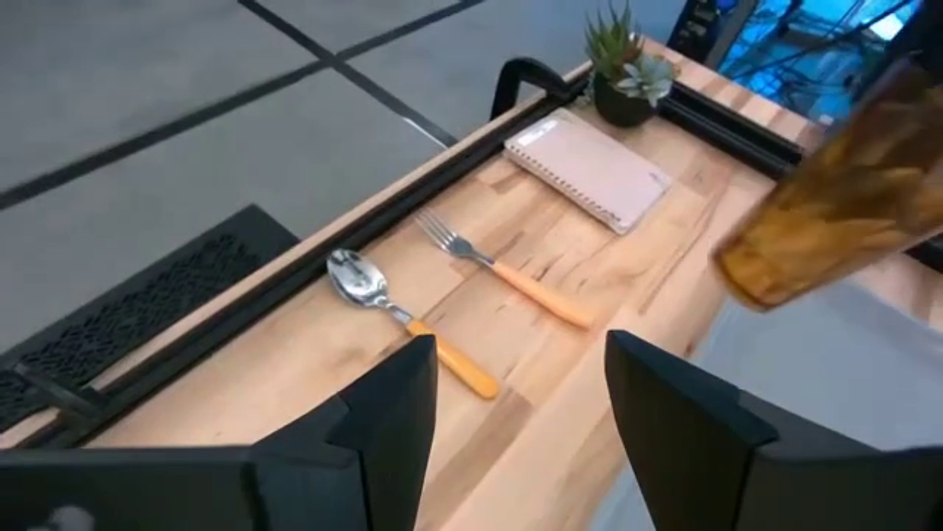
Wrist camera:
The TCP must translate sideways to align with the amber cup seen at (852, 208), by 207 mm right.
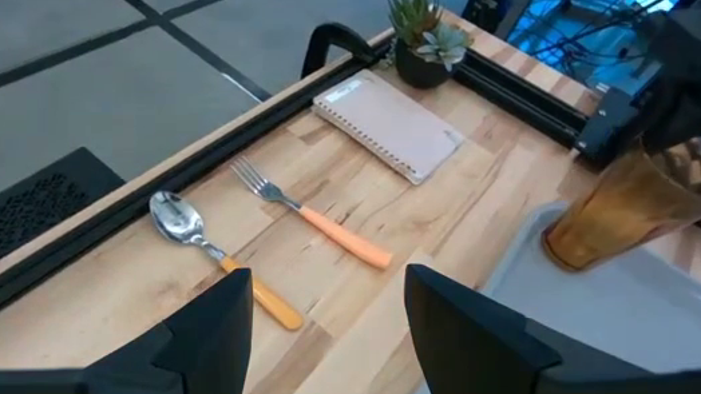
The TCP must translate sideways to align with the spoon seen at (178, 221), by 122 mm left.
